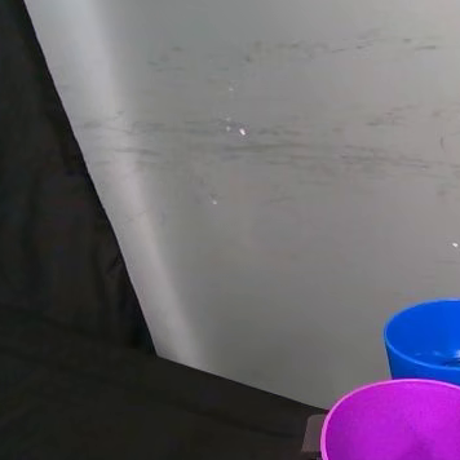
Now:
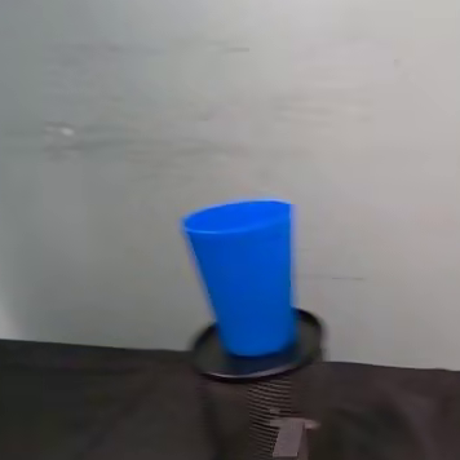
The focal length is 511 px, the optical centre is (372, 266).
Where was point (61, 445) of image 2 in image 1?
out of view
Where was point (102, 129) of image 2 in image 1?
[278, 133]
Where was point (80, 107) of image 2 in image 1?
[259, 109]
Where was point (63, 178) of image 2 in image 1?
[239, 180]
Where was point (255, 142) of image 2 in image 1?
[438, 155]
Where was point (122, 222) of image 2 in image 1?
[290, 228]
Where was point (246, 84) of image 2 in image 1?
[435, 89]
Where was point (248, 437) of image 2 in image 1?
out of view
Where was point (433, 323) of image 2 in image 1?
out of view
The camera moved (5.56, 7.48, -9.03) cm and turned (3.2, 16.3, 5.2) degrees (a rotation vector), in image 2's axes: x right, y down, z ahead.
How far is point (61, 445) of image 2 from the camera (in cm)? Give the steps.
In image 1: out of view, so can't triangulate
Estimated depth ≈ 38.2 cm
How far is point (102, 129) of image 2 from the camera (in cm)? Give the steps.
In image 1: (278, 133)
Lens distortion: small
With the camera's turn undone = (278, 133) rotated by (-3.2, -16.3, -5.2) degrees = (105, 168)
Shift in y = 168 − 129 = 39 px
Pixels from centre = 168 − 266 = -98 px
Depth = (focal length × move down − pixels from centre × move ahead) ÷ shift = (511 × 7.48 − (-98) × (-9.03)) ÷ 39 = (3822.28 − 884.94) ÷ 39 = 2937.34 ÷ 39 = 75.3 cm
